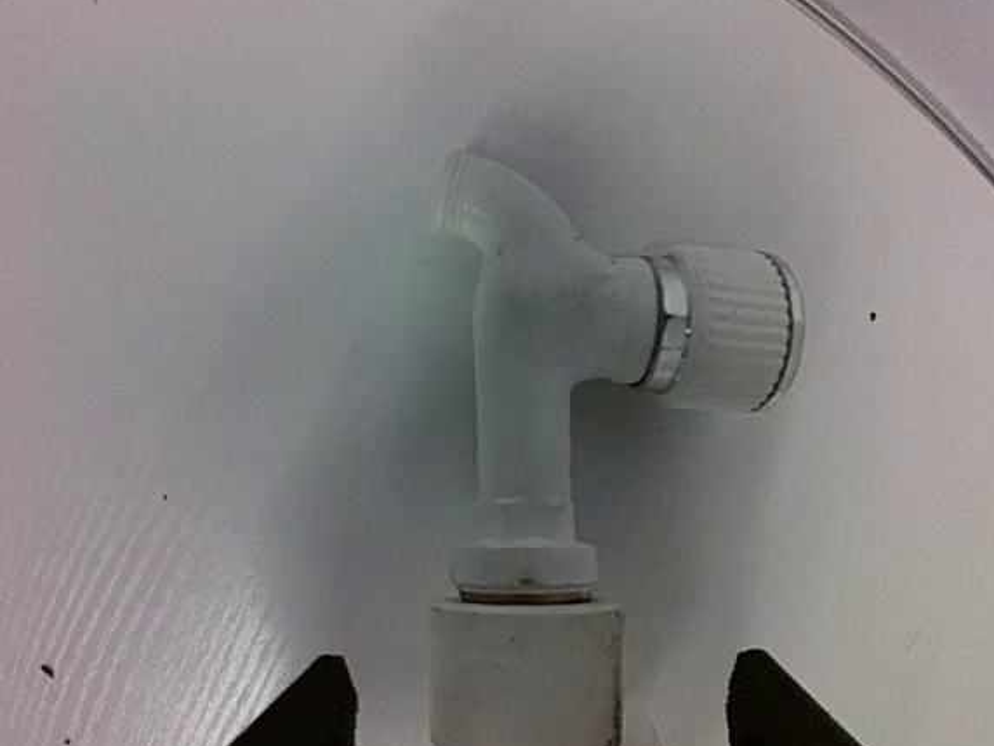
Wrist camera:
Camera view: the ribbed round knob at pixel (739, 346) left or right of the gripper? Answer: Right
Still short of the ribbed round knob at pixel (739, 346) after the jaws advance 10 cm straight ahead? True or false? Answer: False
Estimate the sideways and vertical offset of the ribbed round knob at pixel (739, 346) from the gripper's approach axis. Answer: 3.9 cm right; 4.1 cm up
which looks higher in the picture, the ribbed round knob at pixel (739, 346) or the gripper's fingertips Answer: The ribbed round knob at pixel (739, 346)
